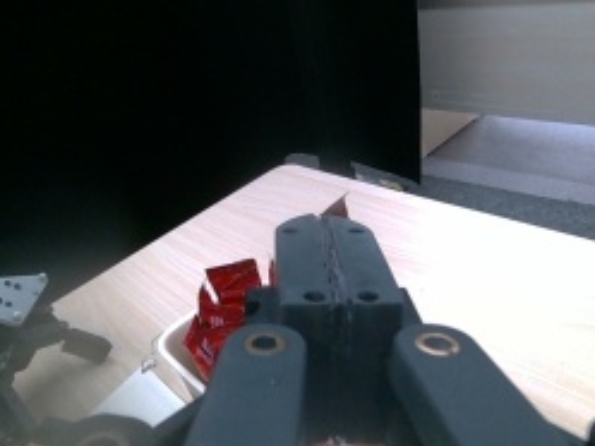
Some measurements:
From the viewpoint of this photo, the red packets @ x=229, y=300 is 25.6 centimeters away.
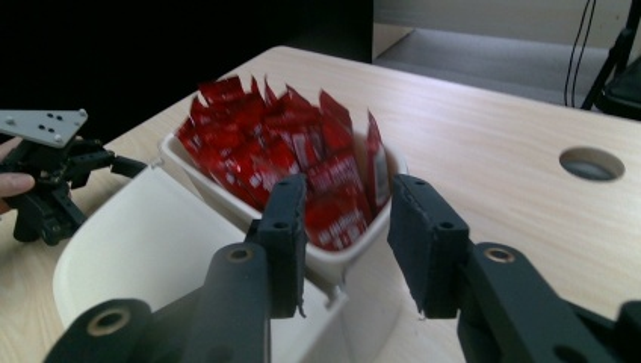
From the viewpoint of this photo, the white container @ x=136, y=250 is 18.1 centimeters away.
